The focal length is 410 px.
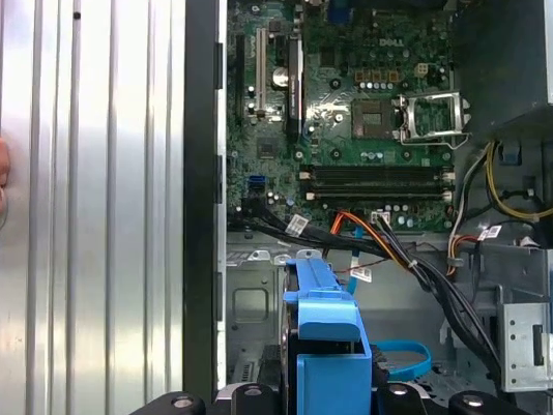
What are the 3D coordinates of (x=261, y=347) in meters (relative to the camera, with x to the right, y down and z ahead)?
(-0.015, 0.146, 0.429)

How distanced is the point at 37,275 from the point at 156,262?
0.122 metres

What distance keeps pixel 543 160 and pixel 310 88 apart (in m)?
0.270

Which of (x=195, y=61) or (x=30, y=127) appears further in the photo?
(x=30, y=127)

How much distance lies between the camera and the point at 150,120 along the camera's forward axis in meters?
0.446

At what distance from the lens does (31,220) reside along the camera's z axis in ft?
1.420

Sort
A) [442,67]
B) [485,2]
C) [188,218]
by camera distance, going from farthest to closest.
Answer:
[442,67] → [485,2] → [188,218]

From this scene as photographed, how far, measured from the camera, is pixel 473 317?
33.1cm

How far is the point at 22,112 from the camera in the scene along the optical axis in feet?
1.445

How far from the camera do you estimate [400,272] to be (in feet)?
1.446

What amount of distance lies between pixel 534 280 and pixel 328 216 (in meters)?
0.189

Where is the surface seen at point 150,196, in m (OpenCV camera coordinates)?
(-0.133, -0.012, 0.440)

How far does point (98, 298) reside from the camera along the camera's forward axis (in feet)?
1.413

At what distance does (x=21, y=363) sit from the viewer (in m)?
0.424

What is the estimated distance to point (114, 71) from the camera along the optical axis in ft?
1.462

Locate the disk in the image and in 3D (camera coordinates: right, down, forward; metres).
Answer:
(325,350), at (0.015, 0.042, 0.120)

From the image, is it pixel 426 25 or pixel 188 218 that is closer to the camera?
pixel 188 218

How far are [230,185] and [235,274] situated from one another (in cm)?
9.3
